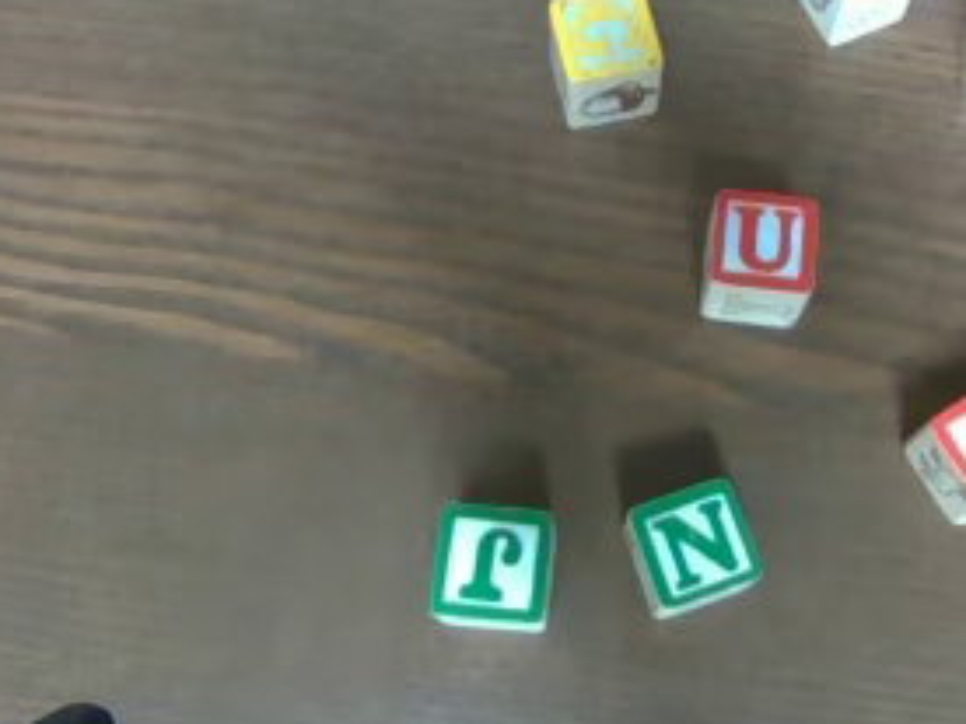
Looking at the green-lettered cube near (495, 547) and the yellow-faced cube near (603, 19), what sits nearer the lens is the green-lettered cube.
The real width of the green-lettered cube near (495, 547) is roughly 3 centimeters.
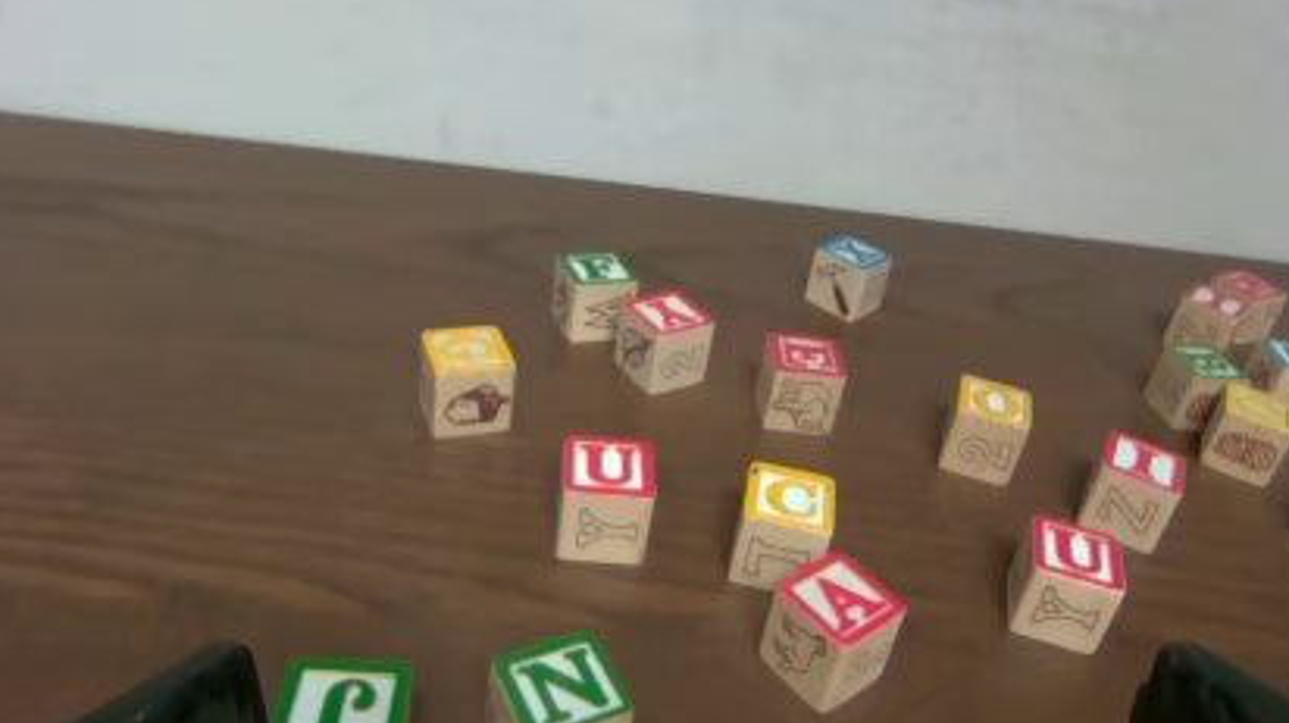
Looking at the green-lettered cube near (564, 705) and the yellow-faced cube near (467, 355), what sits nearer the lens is the green-lettered cube.
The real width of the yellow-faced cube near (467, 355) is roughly 3 centimeters.
